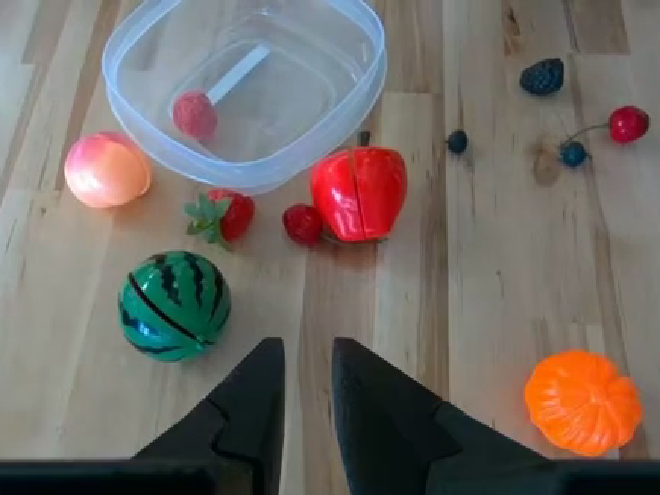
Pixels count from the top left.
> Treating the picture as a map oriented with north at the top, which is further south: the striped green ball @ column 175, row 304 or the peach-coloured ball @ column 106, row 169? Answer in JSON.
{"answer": "the striped green ball"}
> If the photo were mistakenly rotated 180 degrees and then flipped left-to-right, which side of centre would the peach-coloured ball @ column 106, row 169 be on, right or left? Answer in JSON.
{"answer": "left"}
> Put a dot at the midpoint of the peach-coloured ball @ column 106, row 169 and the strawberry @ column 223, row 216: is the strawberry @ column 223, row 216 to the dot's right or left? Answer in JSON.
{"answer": "right"}
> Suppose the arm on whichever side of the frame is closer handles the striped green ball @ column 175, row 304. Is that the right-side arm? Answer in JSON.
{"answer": "no"}
